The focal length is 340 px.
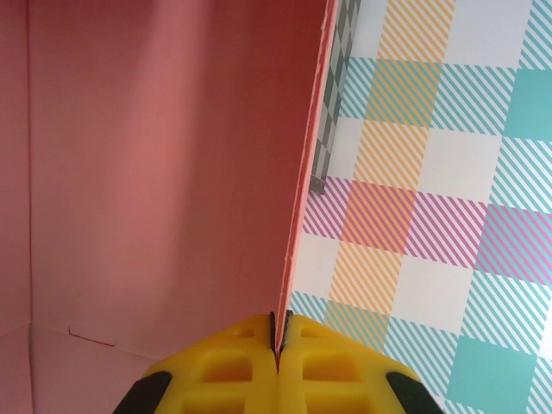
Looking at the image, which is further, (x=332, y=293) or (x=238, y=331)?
(x=332, y=293)

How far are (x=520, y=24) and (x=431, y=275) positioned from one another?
1.118ft

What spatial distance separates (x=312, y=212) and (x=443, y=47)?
0.934 feet

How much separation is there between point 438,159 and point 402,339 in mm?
248

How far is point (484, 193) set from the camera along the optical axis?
436 millimetres

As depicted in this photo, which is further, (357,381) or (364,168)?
(364,168)

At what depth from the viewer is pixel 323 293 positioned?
19.33 inches

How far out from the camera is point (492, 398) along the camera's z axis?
42.9cm

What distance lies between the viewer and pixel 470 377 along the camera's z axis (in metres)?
0.437

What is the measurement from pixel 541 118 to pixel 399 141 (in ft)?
0.552

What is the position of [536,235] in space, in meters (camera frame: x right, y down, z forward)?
(0.330, 0.035, 0.419)

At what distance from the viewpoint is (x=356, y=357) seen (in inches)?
2.68

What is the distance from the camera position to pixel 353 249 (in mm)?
481

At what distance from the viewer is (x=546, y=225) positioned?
0.416m

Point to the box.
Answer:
[156,172]

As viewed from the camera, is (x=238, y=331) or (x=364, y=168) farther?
(x=364, y=168)

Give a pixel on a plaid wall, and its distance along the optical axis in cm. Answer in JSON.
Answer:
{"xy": [431, 172], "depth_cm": 45.4}

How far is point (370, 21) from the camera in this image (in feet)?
1.571

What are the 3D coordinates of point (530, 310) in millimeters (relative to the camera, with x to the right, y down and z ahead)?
(323, 127, 419)
